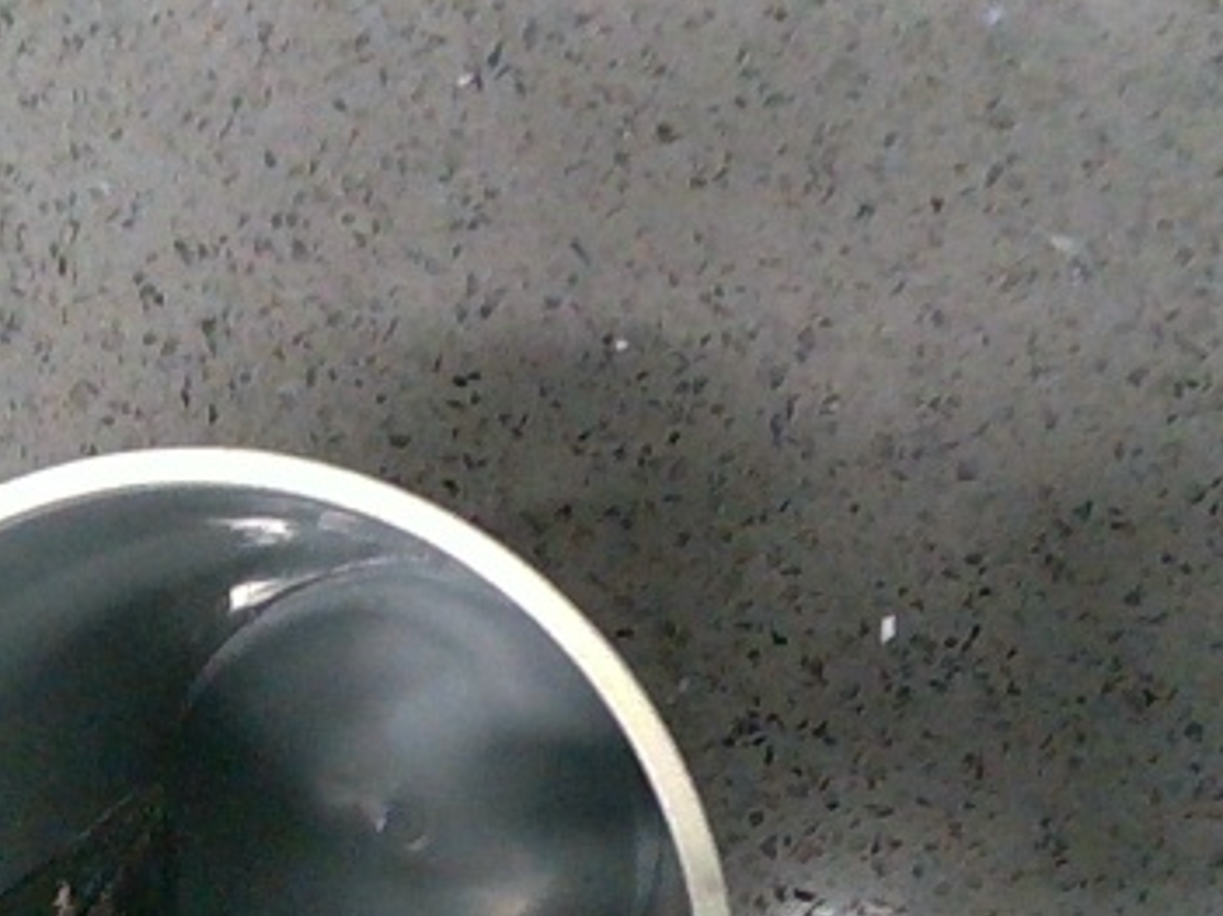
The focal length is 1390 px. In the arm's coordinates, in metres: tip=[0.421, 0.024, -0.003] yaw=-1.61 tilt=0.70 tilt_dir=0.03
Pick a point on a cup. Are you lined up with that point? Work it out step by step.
Cup: pixel (395, 816)
Going straight down, the gripper lands at: (716, 824)
Offset right in the picture ≈ -0.041 m
Offset up in the picture ≈ -0.005 m
Picture right, in the arm's axes = (cos(yaw), sin(yaw)) = (cos(-1.61), sin(-1.61)) = (-0.039, -0.999)
Picture up, in the arm's axes = (-sin(yaw), cos(yaw)) = (0.999, -0.039)
Move = offset right · picture right + offset up · picture up = -0.041 · (-0.039, -0.999) + (-0.005) · (0.999, -0.039) = (-0.003, 0.041) m
New position = tip + move = (0.421, 0.024) + (-0.003, 0.041) = (0.418, 0.065) m
Distance to move = √((-0.003)² + 0.041²) = 0.041 m
Lined up (within 0.02 m)? 0.041 ≥ 0.02, so no
